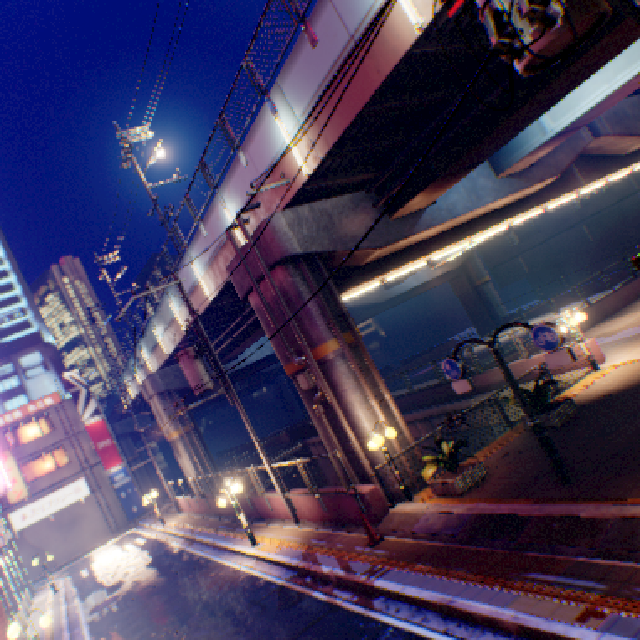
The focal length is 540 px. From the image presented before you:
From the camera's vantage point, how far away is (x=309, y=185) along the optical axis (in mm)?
16188

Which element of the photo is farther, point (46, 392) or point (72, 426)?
point (46, 392)

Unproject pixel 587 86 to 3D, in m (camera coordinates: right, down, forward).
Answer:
(7.84, -6.99, 17.82)

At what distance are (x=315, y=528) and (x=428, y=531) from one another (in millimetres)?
5490

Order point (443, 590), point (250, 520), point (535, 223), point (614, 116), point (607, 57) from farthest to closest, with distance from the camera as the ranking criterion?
point (535, 223)
point (614, 116)
point (250, 520)
point (607, 57)
point (443, 590)

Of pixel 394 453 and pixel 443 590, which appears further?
pixel 394 453

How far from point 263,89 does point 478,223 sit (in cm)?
1080

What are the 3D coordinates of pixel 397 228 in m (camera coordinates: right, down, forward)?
(2.40, -2.96, 18.31)

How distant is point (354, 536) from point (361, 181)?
37.0ft

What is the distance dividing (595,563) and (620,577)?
1.92ft

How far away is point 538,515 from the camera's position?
1057 cm

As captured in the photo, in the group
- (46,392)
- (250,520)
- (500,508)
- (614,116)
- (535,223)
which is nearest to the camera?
(500,508)

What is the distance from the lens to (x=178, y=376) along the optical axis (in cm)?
3547

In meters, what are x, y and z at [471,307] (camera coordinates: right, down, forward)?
(13.60, -1.03, 52.51)

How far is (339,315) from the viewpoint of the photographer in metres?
16.8

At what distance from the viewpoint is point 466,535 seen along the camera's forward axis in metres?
11.5

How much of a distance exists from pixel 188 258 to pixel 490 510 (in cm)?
1683

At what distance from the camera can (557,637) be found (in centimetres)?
744

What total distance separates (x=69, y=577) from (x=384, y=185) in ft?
100

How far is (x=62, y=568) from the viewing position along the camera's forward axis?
36.6 m

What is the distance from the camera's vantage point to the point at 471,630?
858 cm

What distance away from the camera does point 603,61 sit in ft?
44.7
